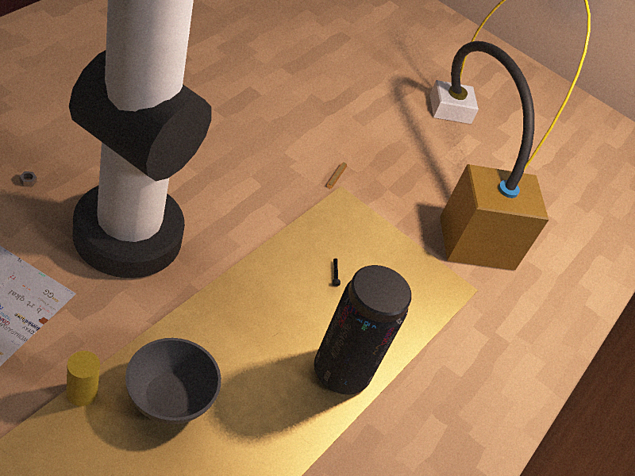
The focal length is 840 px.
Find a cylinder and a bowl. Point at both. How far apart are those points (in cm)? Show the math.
Cylinder: pixel (82, 378), depth ~ 75.2 cm
Bowl: pixel (173, 380), depth ~ 82.5 cm
Gap in the image plane ~ 7.0 cm
Depth gap = 82.5 - 75.2 = 7.3 cm
Straight-line distance = sqrt(gap in the image plane**2 + depth gap**2) = sqrt(7.0**2 + 7.3**2) = 10.1 cm
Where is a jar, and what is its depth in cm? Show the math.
Position in the image: (362, 328)
Edge pixels: (333, 315), (390, 344)
Size in pixels = sqrt((390 - 333)**2 + (344 - 315)**2) = 64 px
Physical size ~ 6.1 cm
Depth = focal length * physical size / size in pixels = 840 * 6.1 / 64 = 80.1 cm
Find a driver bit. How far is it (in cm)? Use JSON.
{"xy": [336, 175], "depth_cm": 107.1}
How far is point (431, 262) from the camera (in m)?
1.018
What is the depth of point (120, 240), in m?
0.886
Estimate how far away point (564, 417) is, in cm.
201.0
